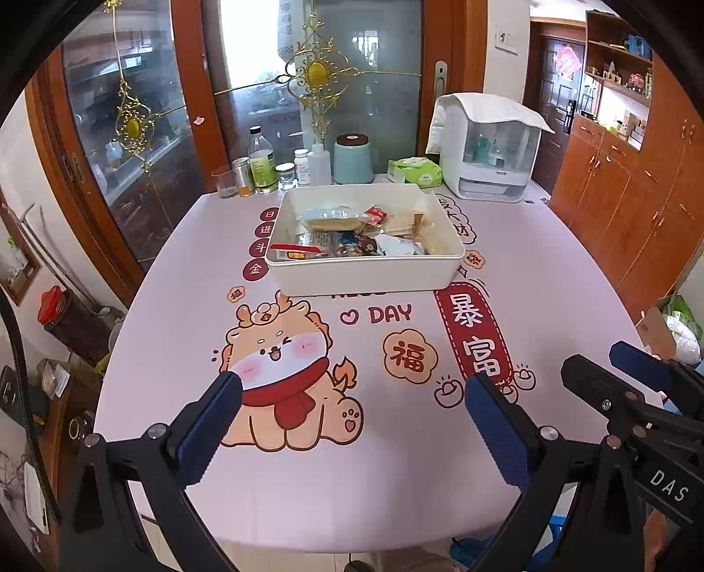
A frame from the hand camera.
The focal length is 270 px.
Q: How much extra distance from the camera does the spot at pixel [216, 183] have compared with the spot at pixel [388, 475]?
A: 0.415 m behind.
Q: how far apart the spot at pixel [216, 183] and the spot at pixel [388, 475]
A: I get 0.826 m.
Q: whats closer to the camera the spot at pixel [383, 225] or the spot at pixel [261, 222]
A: The spot at pixel [383, 225] is nearer the lens.
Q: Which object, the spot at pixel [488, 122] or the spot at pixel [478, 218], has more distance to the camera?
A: The spot at pixel [478, 218].
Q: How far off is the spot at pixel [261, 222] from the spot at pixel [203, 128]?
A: Around 0.388 m.
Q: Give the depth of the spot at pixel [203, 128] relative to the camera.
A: The spot at pixel [203, 128] sits about 0.600 m away.
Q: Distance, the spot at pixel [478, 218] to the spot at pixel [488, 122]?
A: Straight line: 0.251 m.
